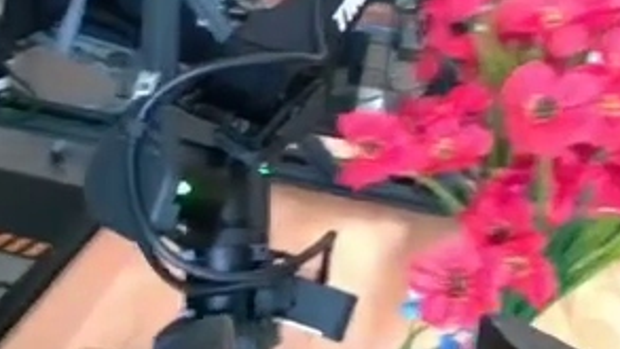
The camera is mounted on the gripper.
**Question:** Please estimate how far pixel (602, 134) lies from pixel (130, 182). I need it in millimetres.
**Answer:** 236mm

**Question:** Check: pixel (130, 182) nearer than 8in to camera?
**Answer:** No

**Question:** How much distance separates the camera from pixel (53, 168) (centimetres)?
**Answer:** 257.6cm

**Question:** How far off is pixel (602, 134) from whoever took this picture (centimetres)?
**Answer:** 27.8cm

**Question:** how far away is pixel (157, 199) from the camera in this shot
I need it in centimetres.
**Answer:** 37.2cm

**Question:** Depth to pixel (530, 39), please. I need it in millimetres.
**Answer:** 273mm

